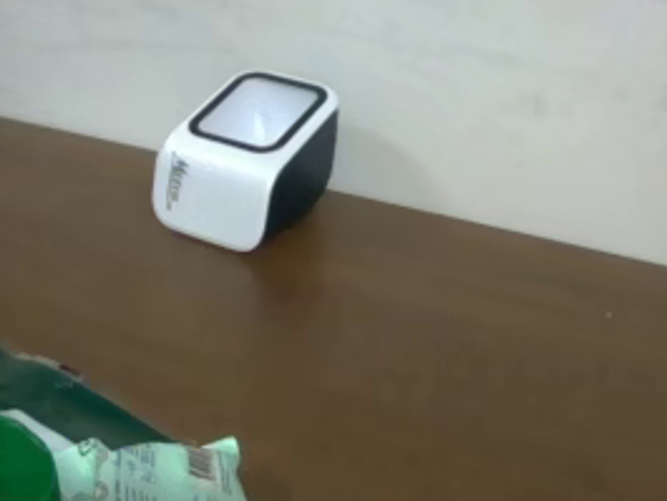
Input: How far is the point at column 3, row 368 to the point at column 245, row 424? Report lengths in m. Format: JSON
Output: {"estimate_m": 0.122}
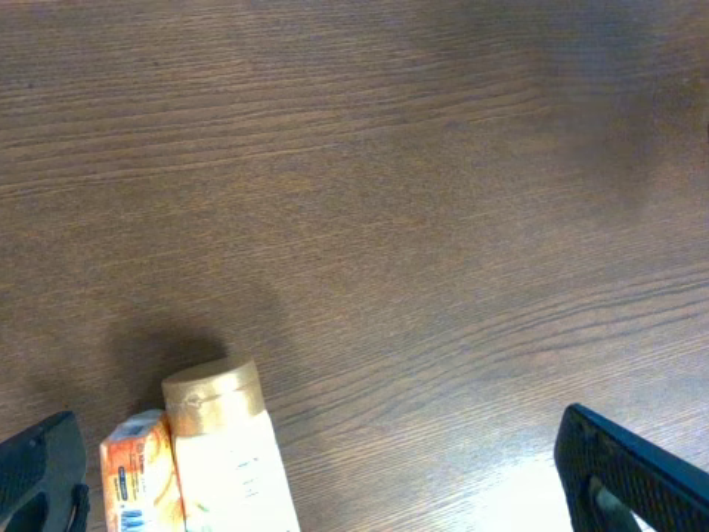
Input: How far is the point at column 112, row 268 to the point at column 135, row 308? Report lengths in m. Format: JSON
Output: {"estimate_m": 0.025}
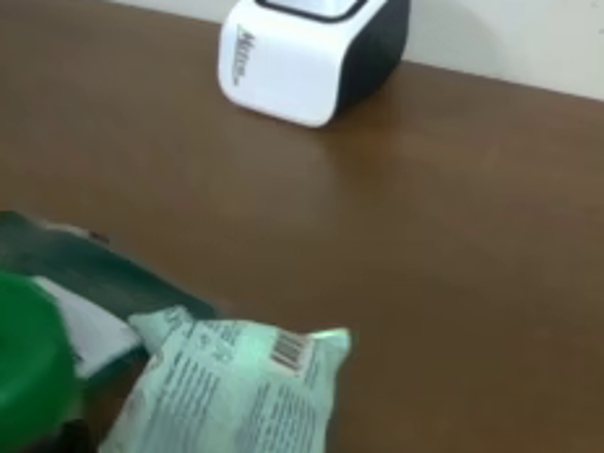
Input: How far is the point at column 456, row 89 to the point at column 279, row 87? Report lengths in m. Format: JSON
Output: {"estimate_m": 0.136}
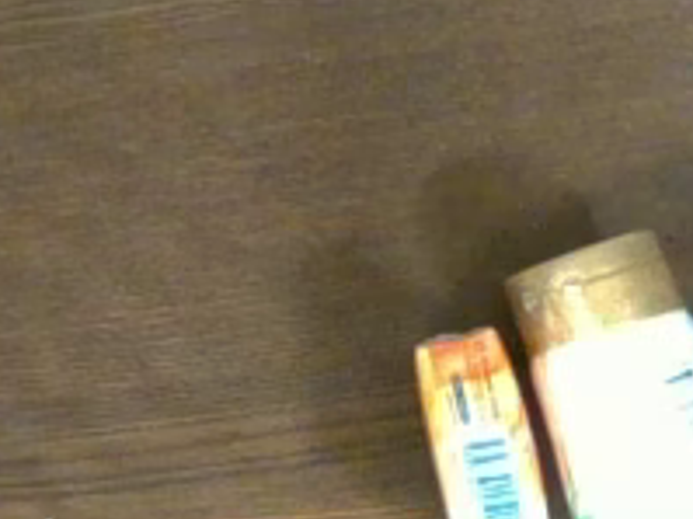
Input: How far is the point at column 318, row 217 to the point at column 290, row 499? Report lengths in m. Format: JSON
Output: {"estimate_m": 0.096}
